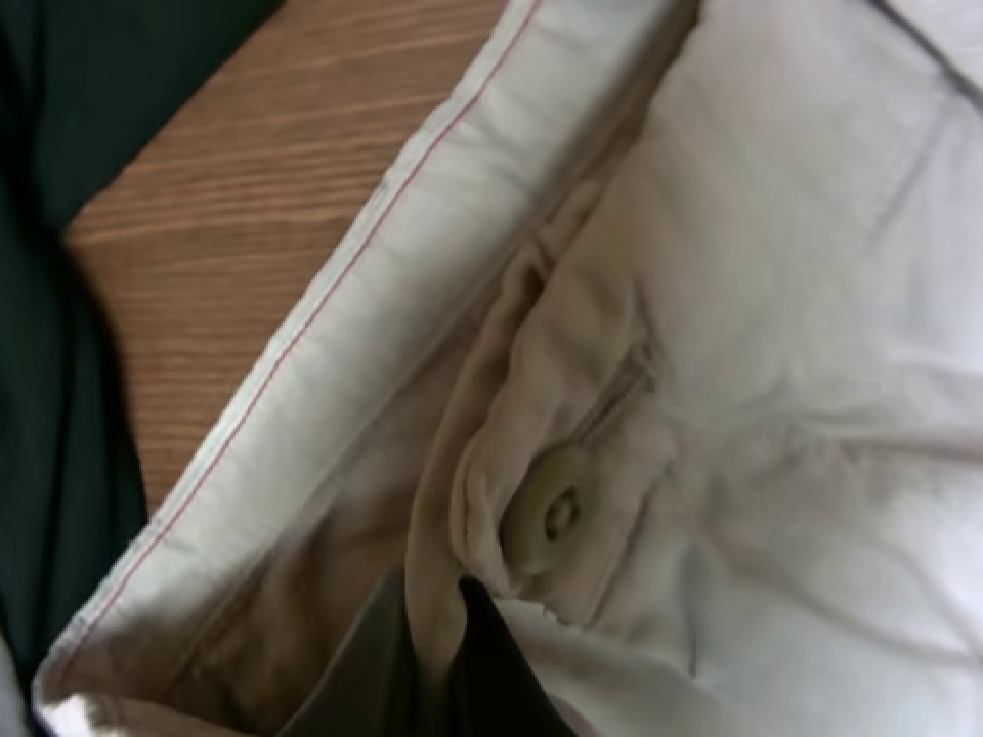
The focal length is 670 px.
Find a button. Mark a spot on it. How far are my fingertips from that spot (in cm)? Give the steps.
Where the fingertips would meet: pixel (430, 606), depth ~ 9.5 cm
Button: pixel (549, 508), depth ~ 18.0 cm
Forward = object depth - fingertip depth = 18.0 - 9.5 = 8.5 cm
Right of the fingertips ~ 3.1 cm
Down from the fingertips ~ 0.4 cm
Total distance = sqrt(forward**2 + right**2 + down**2) = sqrt(8.5**2 + 3.1**2 + 0.4**2) = 9.1 cm
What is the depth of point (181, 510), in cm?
21.3
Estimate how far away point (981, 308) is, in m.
0.153
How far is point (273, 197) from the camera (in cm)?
19.2
